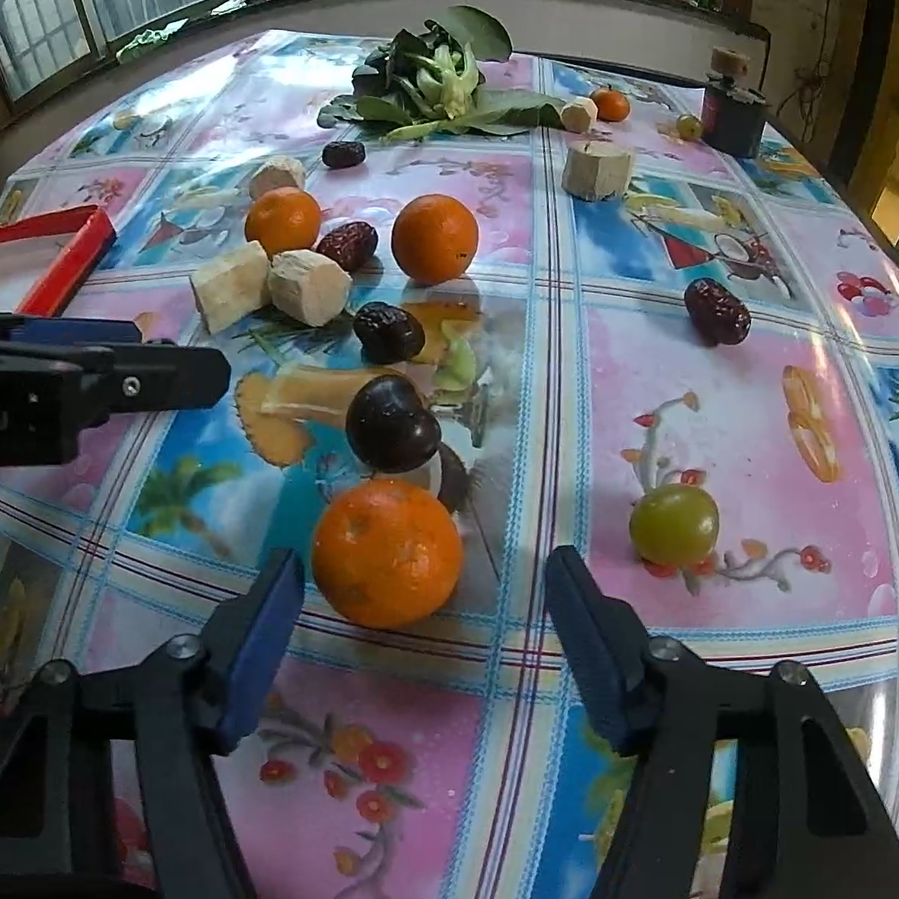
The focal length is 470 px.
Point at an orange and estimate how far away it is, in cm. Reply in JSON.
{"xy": [387, 542], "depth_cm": 9.6}
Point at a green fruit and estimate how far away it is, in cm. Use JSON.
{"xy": [675, 522], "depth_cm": 10.3}
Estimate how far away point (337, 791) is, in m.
0.090
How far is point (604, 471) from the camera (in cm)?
13.1
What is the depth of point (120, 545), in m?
0.130
